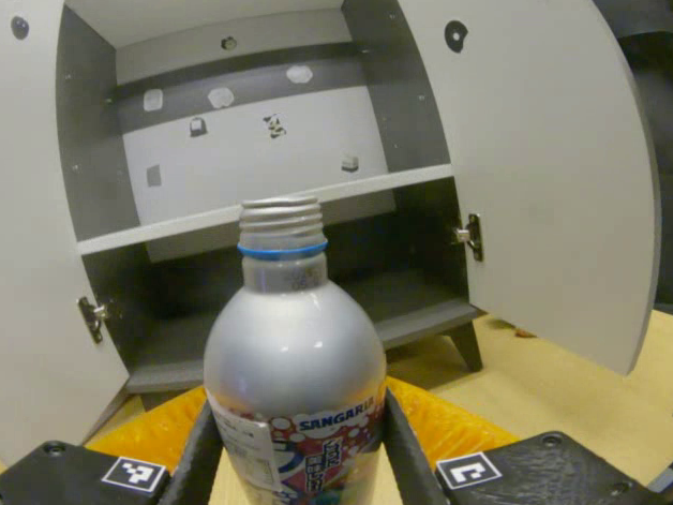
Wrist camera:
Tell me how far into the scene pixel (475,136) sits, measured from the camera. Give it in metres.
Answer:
0.315 m
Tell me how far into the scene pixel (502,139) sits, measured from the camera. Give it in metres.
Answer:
0.276 m
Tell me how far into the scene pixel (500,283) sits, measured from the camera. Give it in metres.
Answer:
0.334 m
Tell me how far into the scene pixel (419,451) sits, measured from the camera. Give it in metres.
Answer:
0.084 m
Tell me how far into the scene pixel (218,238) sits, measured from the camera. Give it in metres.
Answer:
0.551 m
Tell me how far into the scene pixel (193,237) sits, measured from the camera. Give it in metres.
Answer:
0.541 m
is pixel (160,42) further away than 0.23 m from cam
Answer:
Yes
